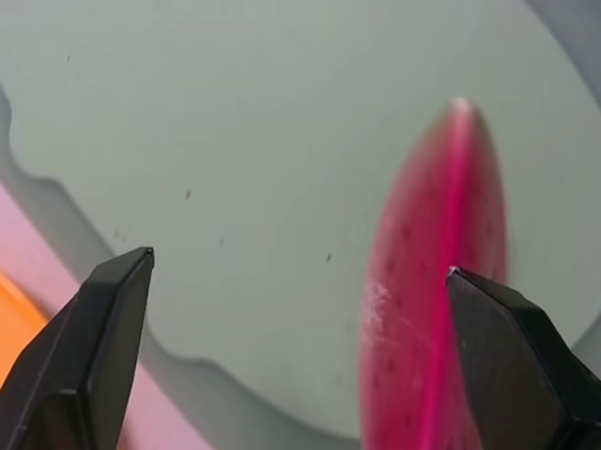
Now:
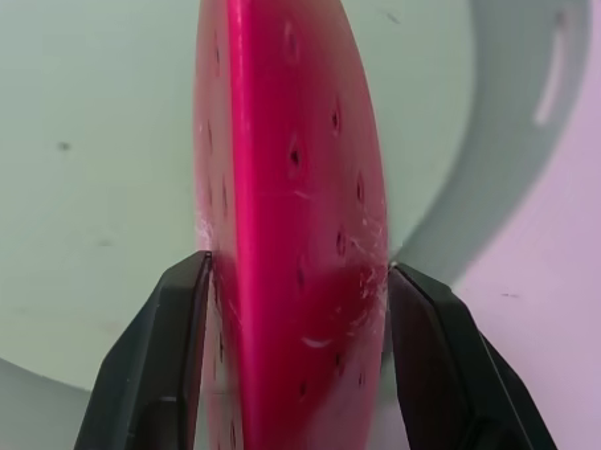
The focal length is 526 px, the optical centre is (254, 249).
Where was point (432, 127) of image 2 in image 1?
out of view
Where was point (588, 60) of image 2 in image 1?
out of view
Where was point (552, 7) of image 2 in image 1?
out of view
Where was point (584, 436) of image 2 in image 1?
out of view
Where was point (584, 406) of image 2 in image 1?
out of view
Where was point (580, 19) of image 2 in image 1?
out of view
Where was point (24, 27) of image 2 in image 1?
[323, 173]
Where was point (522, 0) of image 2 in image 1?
out of view
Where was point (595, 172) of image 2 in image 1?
out of view
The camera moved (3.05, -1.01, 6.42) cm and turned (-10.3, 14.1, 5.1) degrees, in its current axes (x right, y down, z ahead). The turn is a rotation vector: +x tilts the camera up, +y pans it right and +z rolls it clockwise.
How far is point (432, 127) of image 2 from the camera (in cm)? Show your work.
In image 1: out of view, so can't triangulate
Depth by eye ≈ 13.8 cm
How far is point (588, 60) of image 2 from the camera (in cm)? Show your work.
In image 1: out of view, so can't triangulate
Depth by eye ≈ 13.1 cm
